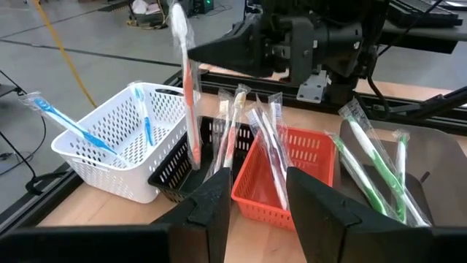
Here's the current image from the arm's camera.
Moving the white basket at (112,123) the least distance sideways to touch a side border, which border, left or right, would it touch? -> left
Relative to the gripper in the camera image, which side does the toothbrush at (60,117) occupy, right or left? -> left
